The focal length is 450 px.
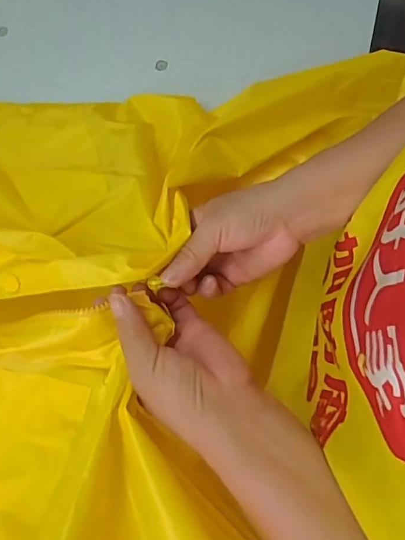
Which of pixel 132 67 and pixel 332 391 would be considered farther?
pixel 132 67

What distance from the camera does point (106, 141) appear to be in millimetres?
431

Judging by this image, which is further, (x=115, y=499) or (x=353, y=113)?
(x=353, y=113)

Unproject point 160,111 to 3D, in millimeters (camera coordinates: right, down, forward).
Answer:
(-46, -174, 462)

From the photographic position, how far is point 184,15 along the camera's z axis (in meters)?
0.53

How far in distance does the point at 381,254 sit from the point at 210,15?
0.43 metres

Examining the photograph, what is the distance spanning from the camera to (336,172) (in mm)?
326

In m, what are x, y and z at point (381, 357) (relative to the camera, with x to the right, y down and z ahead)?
(0.089, 0.040, 0.245)

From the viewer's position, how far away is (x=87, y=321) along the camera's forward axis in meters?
0.32

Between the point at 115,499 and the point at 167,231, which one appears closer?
the point at 115,499

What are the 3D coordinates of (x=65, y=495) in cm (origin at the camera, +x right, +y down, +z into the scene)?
(-8.3, 12.9, 30.4)

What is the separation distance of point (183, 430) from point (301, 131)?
29.7cm

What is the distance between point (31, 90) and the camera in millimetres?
518

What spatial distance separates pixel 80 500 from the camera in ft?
0.93

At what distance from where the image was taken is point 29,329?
0.33 m

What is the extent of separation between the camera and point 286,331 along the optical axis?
443 mm

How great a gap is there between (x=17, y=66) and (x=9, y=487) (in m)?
0.45

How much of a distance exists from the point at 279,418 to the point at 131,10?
0.50 m

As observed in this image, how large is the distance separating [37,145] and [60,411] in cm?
26.4

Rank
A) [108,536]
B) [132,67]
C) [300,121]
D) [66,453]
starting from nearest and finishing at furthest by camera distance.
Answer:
[108,536] < [66,453] < [300,121] < [132,67]

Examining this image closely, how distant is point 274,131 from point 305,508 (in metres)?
0.30

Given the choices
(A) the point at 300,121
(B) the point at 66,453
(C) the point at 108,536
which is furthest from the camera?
(A) the point at 300,121

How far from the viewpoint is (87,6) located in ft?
1.77
